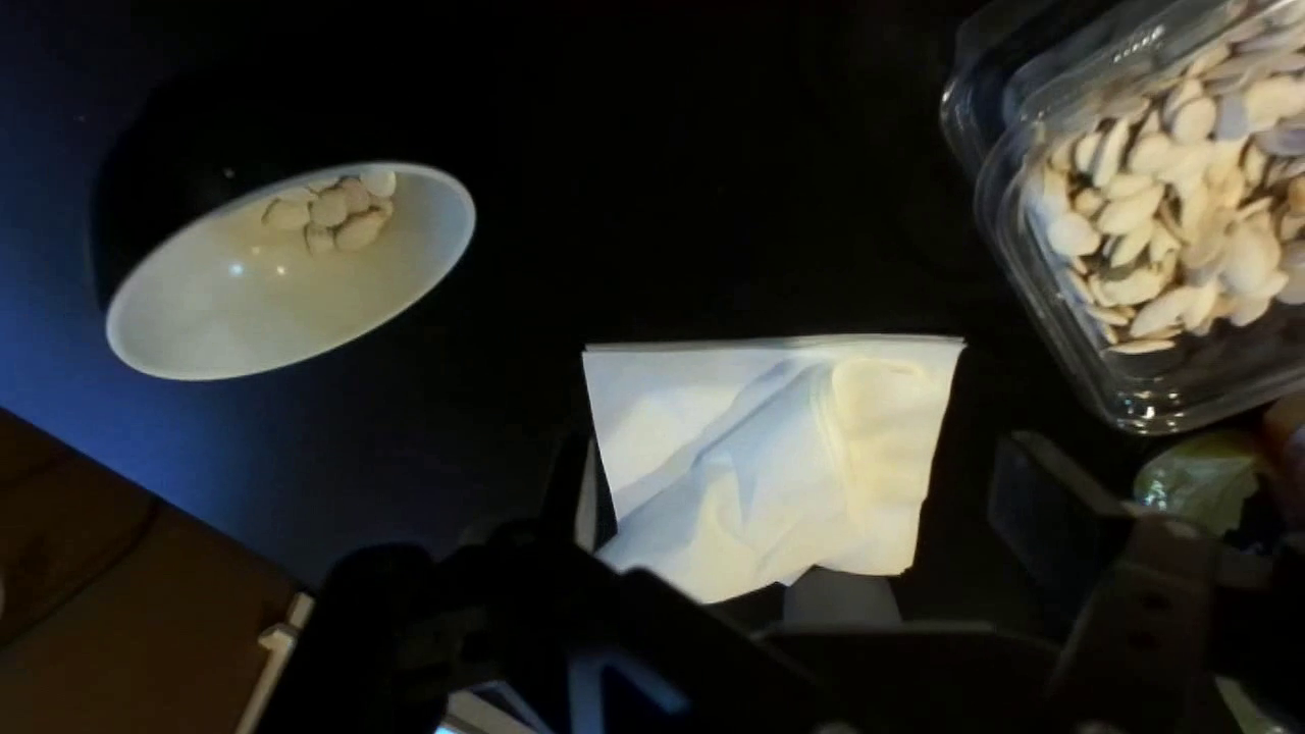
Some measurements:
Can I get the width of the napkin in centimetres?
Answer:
17 cm
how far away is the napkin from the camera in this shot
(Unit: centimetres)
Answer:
38 cm
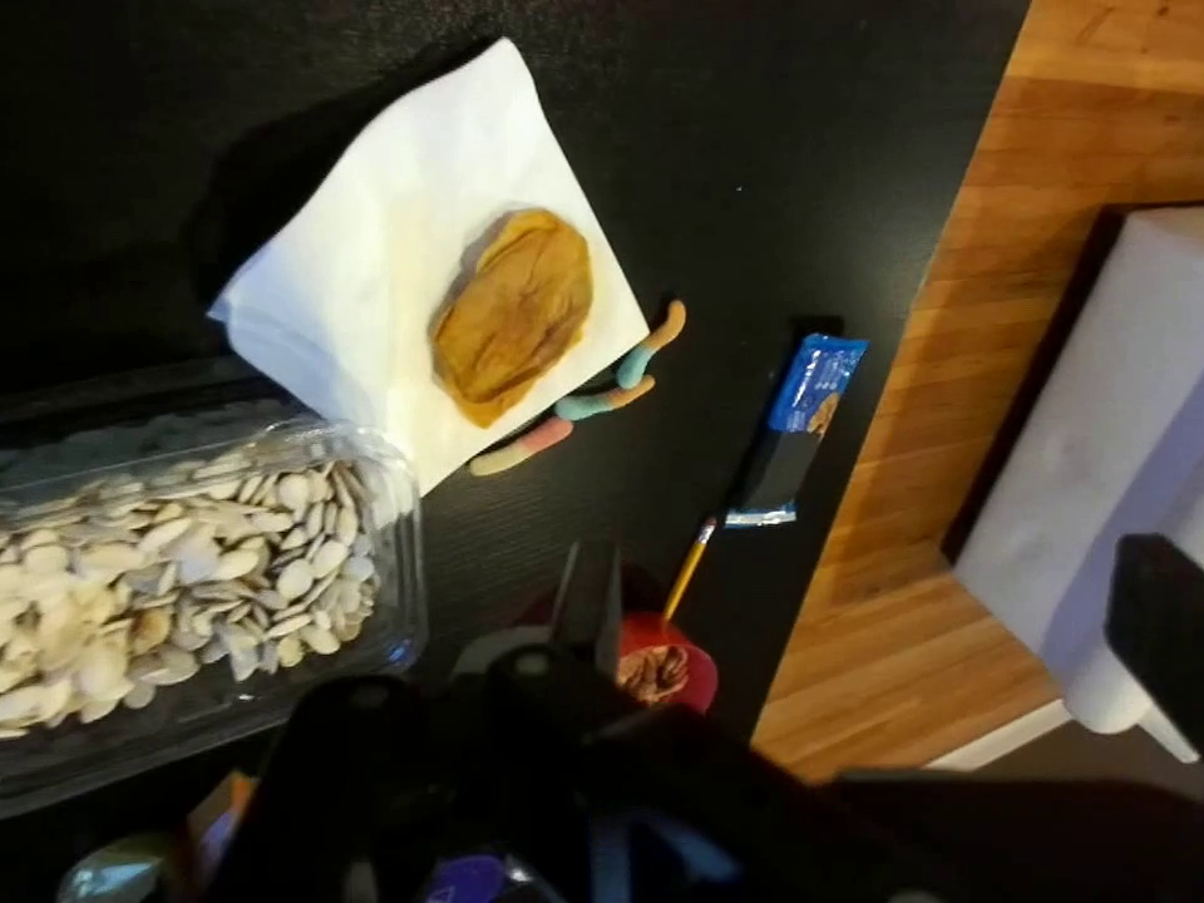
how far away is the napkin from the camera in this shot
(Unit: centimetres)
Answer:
36 cm
